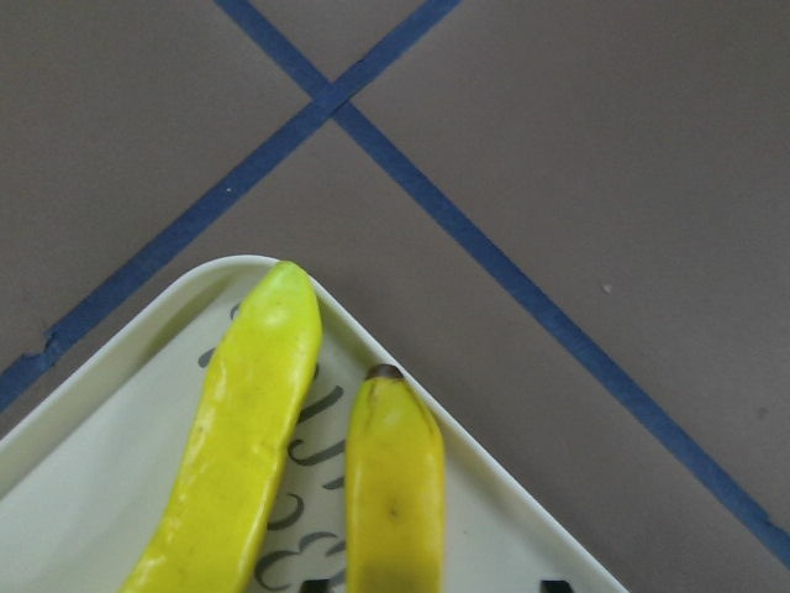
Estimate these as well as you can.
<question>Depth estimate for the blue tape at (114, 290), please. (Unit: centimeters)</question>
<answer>20.2</answer>
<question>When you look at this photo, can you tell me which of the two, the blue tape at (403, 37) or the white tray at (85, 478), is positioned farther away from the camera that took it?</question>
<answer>blue tape</answer>
